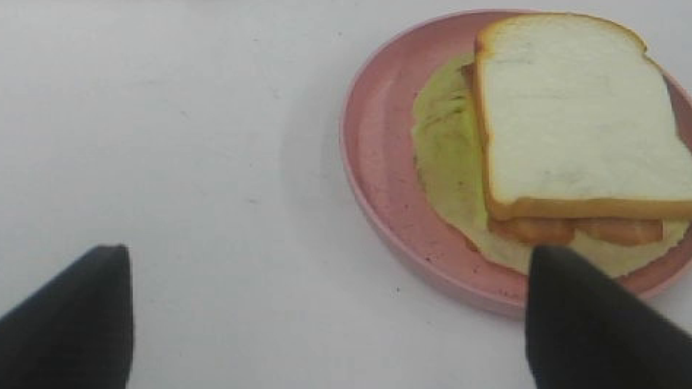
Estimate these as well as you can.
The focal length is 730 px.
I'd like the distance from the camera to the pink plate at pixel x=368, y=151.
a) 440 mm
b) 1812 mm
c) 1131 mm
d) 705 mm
a
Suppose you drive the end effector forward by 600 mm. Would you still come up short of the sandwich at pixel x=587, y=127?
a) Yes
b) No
b
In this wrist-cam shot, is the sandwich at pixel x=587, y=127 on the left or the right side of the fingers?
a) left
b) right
b
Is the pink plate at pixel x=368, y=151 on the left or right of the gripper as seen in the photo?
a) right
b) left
a
